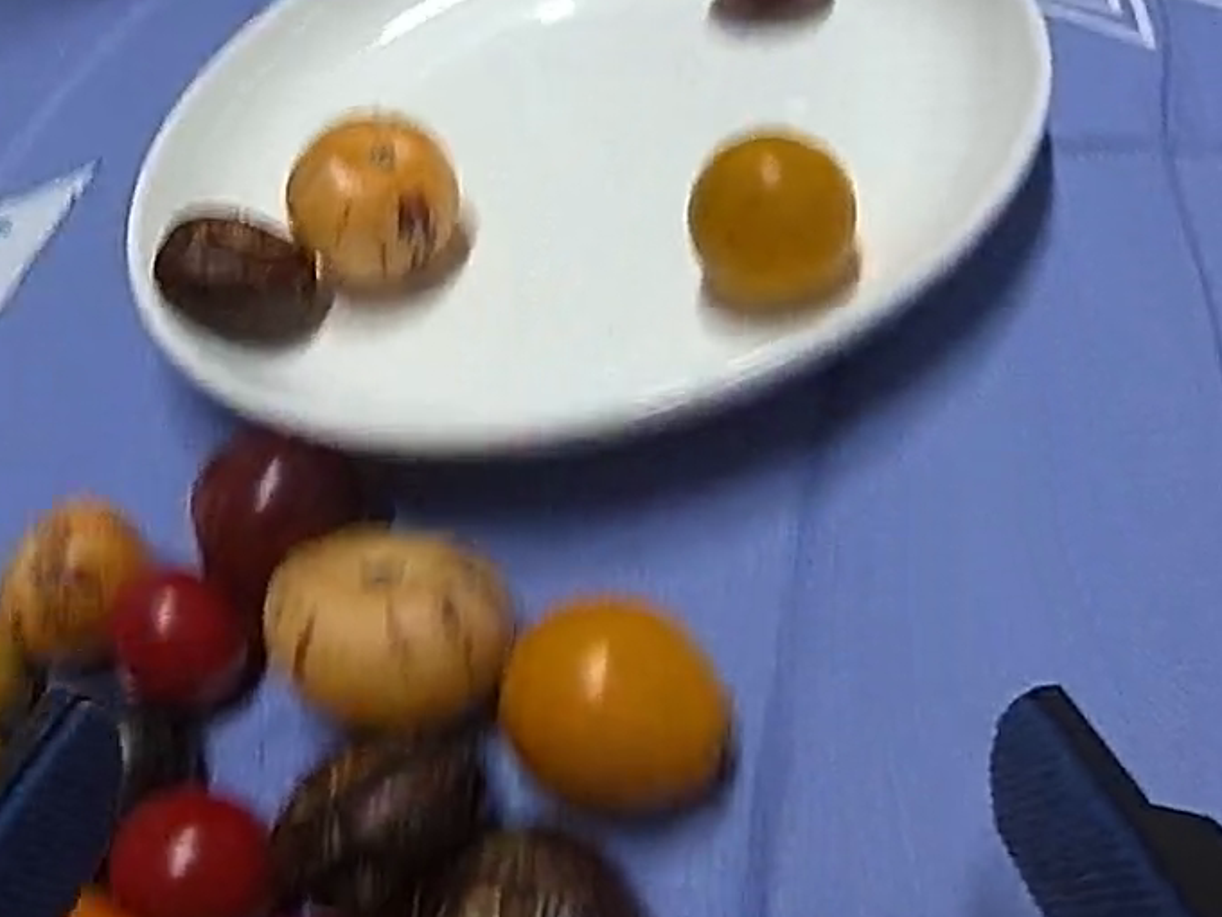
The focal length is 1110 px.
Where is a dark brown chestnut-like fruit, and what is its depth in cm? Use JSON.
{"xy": [239, 277], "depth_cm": 26.6}
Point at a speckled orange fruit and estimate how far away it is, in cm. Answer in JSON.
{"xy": [374, 205], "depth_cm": 26.5}
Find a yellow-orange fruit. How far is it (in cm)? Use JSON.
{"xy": [770, 218], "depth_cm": 22.9}
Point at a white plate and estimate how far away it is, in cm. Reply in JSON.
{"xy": [572, 62], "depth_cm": 34.2}
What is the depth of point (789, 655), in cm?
20.1
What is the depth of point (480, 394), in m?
0.257
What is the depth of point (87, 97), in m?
0.455
